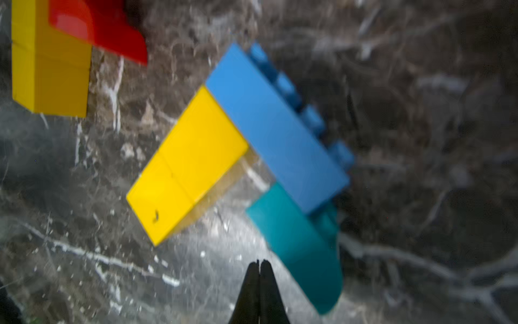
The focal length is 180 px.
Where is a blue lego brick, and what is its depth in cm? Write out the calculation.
Location: (312, 177)
Edge pixels: (225, 55), (332, 197)
Size in pixels = sqrt((332 - 225)^2 + (197 - 55)^2) = 178 px
Real size: about 6.3 cm
Distance from the camera = focal length * real size / size in pixels = 180 * 6.3 / 178 = 6.4 cm
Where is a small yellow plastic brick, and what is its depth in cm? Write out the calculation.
Location: (159, 200)
Edge pixels: (140, 175), (175, 226)
Size in pixels = sqrt((175 - 140)^2 + (226 - 175)^2) = 62 px
Real size: about 3.2 cm
Distance from the camera = focal length * real size / size in pixels = 180 * 3.2 / 62 = 9.3 cm
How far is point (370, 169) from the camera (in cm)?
8.4
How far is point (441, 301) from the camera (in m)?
0.080
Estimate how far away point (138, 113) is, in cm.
13.6
